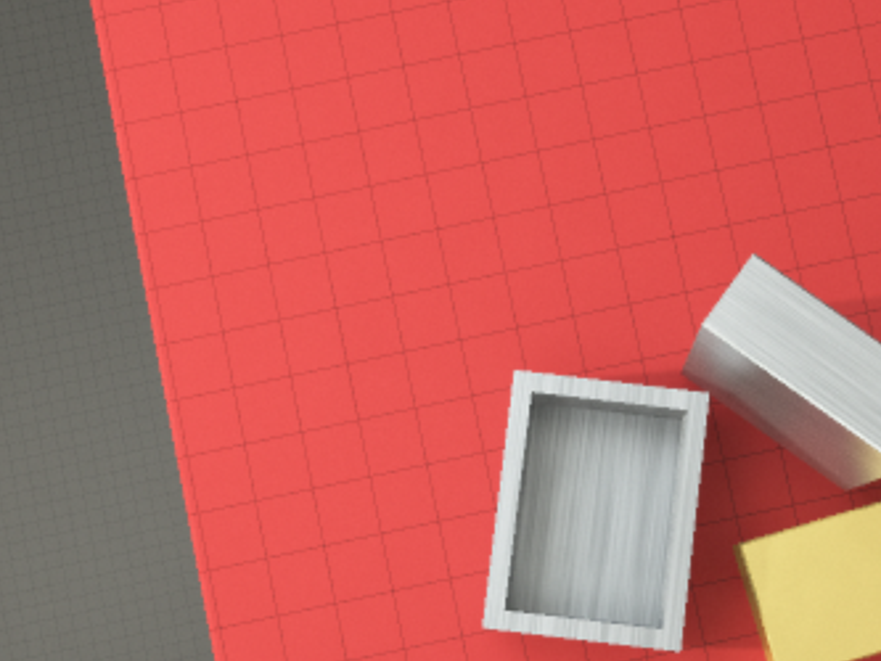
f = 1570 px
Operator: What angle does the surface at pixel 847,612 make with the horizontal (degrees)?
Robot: 0 degrees
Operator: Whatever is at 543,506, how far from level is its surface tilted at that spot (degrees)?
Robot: 0 degrees
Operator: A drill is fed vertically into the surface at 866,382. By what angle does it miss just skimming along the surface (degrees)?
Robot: 90 degrees
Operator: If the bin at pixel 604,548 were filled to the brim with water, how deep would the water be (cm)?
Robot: 3.0 cm
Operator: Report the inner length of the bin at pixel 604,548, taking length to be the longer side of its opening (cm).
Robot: 6.8 cm
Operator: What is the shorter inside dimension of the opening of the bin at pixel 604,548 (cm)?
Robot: 4.9 cm
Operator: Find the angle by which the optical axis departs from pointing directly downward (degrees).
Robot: 11 degrees
